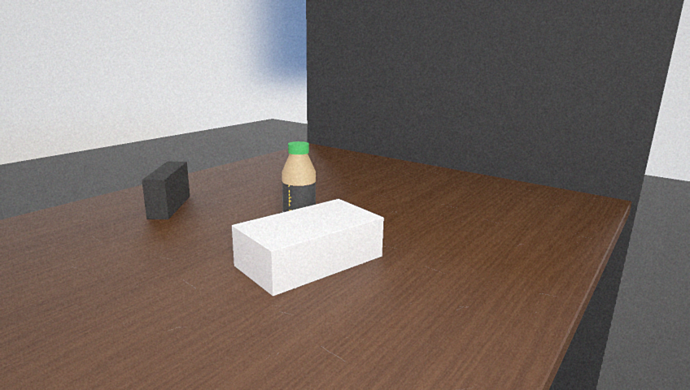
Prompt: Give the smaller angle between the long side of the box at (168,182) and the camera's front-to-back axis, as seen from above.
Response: approx. 1 degree

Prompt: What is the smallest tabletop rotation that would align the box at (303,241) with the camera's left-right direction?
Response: approx. 39 degrees

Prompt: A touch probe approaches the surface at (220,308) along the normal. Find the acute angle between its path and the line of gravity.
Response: approx. 0 degrees

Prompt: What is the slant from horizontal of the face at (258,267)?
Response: approx. 90 degrees

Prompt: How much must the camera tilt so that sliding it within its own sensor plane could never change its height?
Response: approx. 72 degrees

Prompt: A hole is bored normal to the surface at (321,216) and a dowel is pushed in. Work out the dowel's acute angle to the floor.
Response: approx. 90 degrees

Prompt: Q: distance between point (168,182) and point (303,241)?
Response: approx. 325 millimetres

